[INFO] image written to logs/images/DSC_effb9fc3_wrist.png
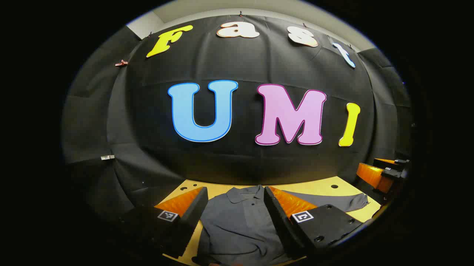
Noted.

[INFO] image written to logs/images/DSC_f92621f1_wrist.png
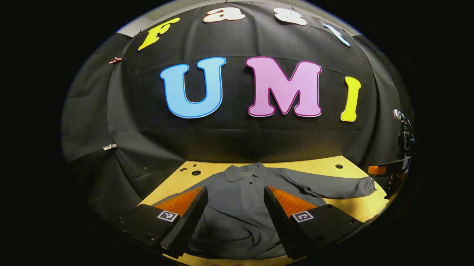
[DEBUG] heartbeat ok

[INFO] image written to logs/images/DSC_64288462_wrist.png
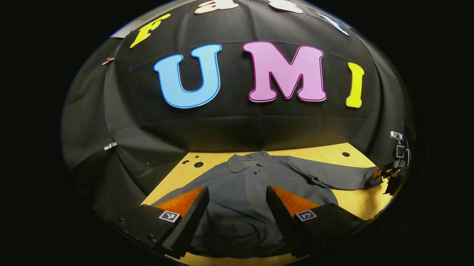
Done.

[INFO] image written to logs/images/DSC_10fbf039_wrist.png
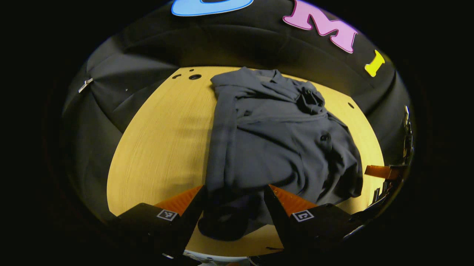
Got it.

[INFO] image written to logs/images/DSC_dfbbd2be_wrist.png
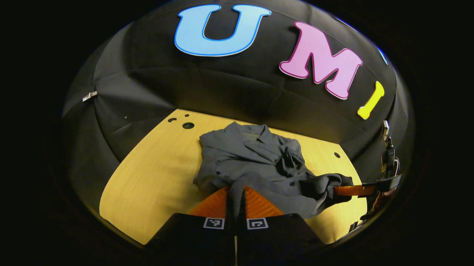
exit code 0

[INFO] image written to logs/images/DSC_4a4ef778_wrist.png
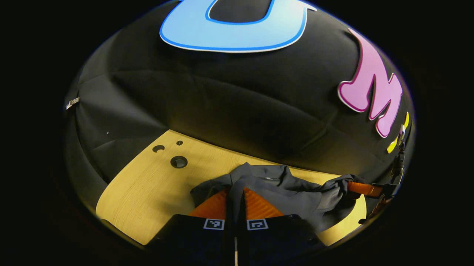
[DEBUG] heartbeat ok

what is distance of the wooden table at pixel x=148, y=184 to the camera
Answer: I'd say 21 centimetres.
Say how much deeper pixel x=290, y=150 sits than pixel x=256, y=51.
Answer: About 17 centimetres further away.
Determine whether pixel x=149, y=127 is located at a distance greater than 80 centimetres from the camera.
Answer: no
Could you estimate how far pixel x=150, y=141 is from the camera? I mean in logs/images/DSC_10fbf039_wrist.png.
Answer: It's roughly 23 centimetres from the lens.
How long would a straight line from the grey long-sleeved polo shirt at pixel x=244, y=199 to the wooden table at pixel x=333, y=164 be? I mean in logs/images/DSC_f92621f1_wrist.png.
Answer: Best guess: 56 centimetres.
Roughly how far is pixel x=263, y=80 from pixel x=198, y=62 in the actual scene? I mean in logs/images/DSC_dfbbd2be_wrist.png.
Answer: About 25 centimetres apart.
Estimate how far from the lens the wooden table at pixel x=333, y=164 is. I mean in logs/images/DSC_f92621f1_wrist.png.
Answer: Approximately 50 centimetres.
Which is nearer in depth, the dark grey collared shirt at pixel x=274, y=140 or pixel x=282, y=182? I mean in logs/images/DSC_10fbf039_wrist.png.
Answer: Pixel x=282, y=182 sits closer.
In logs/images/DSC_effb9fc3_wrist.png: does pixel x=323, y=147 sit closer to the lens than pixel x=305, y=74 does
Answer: no
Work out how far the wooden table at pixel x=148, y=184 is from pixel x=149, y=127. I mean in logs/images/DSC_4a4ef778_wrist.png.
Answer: About 29 centimetres.
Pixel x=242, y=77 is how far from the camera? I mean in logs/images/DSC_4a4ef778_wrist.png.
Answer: Roughly 20 centimetres.
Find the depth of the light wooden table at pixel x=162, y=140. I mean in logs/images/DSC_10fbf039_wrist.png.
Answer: Somewhere near 23 centimetres.
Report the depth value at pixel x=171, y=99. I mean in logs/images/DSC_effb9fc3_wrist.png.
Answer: Roughly 50 centimetres from the viewpoint.
